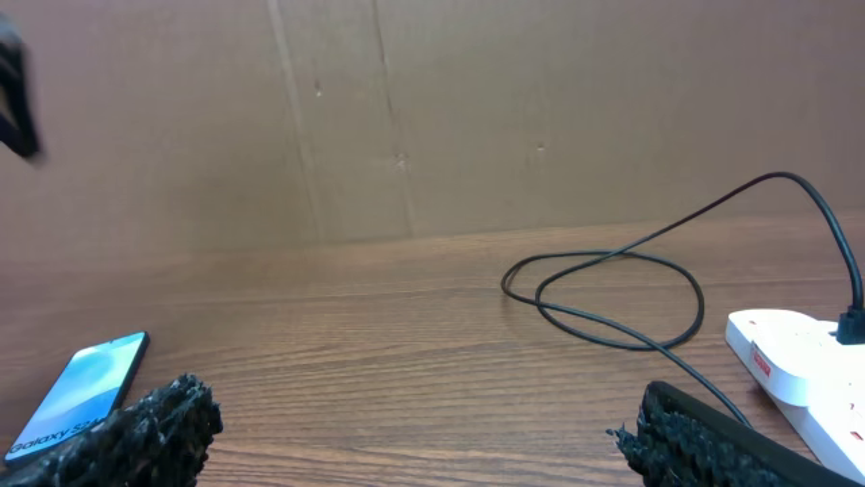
Question: Along the approach direction, how far must the gripper still advance to reach the black plug at <852, 322>?
Options: 0.04m | 0.08m | 0.31m | 0.15m
Answer: 0.15m

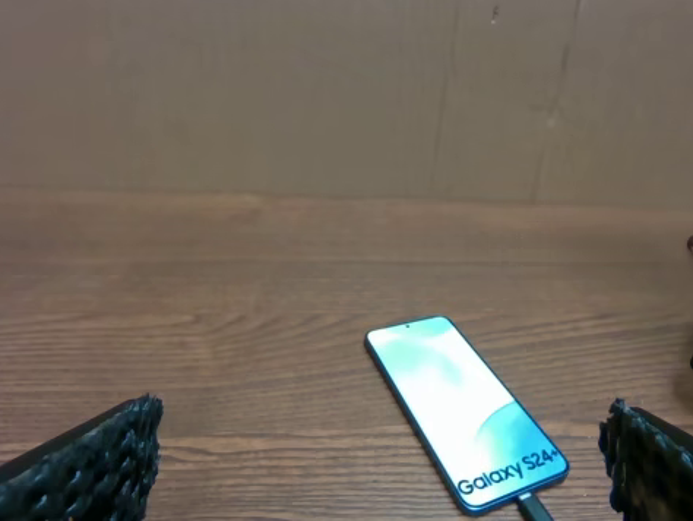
Question: Along the approach direction, how far must the gripper still advance to reach the phone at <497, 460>?
Options: 0.13m | 0.19m
Answer: 0.13m

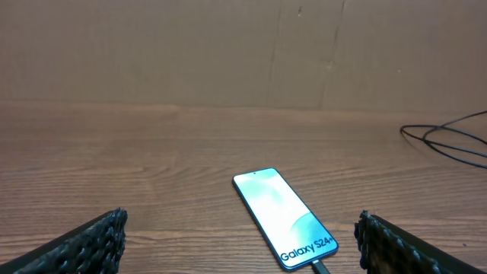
Question: Along the approach direction, how far must the gripper still advance to reach the phone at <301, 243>?
Options: 0.04m | 0.13m | 0.02m | 0.07m
Answer: 0.13m

